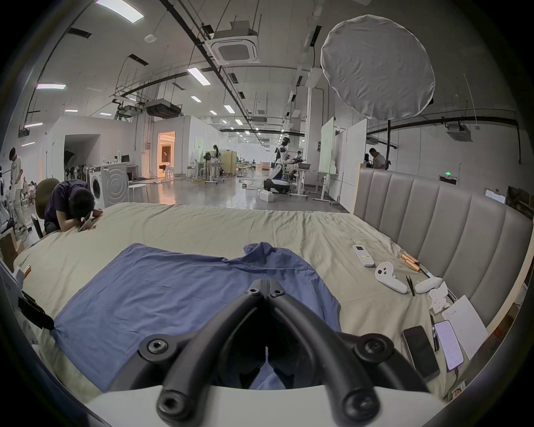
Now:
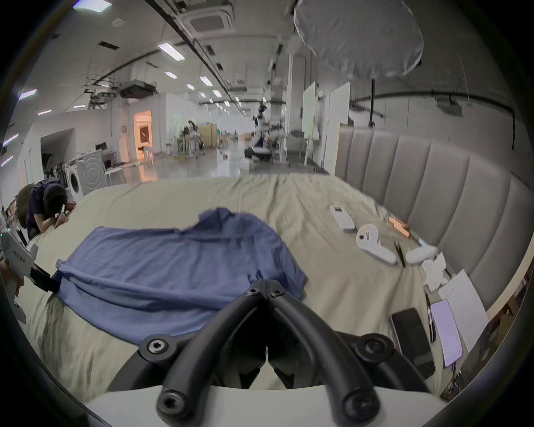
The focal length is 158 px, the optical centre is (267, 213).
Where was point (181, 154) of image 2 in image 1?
[201, 179]
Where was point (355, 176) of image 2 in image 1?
[372, 216]
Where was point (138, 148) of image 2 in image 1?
[159, 167]
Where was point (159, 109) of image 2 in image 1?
[183, 132]
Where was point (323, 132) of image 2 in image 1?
[340, 167]
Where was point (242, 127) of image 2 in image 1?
[260, 156]
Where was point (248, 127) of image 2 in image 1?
[266, 157]
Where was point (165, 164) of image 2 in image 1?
[184, 186]
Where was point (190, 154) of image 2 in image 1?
[211, 179]
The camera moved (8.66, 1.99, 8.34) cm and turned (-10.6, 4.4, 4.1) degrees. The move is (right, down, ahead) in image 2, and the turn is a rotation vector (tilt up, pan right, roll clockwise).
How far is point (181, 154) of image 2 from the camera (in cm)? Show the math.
In image 1: (201, 179)
Lens distortion: too large to triangulate
Depth ≈ 519.5 cm
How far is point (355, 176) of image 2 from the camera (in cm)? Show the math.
In image 1: (372, 216)
Lens distortion: too large to triangulate
Depth ≈ 75.7 cm
